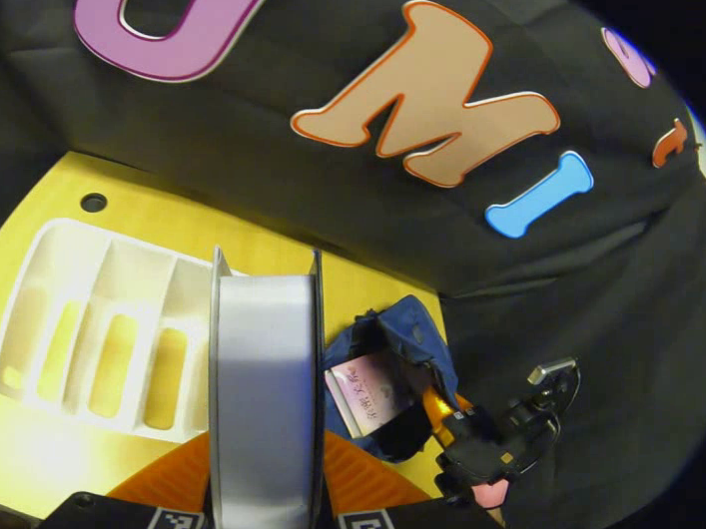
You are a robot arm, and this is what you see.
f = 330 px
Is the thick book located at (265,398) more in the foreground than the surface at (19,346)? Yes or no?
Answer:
Yes.
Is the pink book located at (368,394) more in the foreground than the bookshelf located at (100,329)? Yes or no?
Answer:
No.
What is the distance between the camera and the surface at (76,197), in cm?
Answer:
About 43.1 centimeters.
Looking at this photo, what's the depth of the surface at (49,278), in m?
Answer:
Roughly 0.280 meters.
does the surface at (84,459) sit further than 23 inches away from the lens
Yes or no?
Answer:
No.
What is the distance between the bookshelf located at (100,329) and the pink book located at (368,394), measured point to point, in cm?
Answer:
I get 49.9 centimeters.
